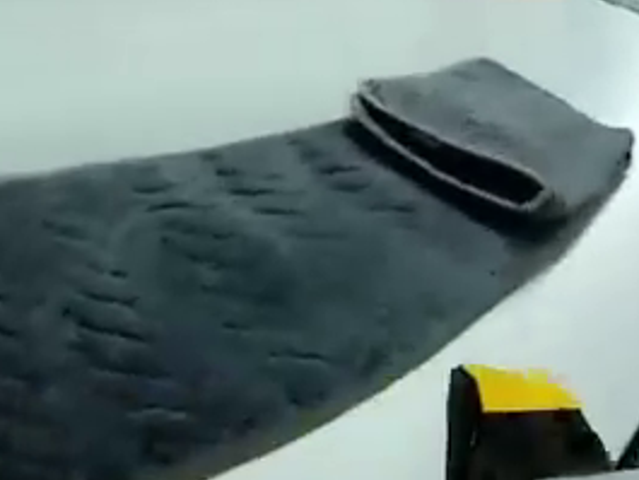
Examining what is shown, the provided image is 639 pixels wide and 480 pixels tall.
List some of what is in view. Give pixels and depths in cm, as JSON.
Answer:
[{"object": "dark grey towel", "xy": [206, 273], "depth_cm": 20.2}, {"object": "glossy white table", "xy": [109, 44], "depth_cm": 45.4}]

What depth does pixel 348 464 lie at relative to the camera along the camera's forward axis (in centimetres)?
16.0

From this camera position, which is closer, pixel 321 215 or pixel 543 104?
pixel 321 215

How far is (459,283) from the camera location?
22.5cm

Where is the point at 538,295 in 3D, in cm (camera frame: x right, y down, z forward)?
(11.2, 3.1, 24.2)

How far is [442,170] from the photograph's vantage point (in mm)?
279

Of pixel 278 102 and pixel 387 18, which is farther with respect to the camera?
pixel 387 18

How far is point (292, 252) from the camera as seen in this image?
0.729ft

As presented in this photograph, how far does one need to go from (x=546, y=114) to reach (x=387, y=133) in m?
0.150

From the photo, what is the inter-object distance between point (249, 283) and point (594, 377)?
0.161m

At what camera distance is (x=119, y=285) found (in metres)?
0.186

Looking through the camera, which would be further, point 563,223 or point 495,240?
point 563,223

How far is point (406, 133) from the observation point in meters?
0.297

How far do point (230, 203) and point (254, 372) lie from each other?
100 millimetres

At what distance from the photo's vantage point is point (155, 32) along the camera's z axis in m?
0.497

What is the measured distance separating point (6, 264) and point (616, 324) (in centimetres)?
28.5

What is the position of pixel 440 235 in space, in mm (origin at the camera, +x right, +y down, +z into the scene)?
(60, -1, 248)

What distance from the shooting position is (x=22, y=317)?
0.162 m
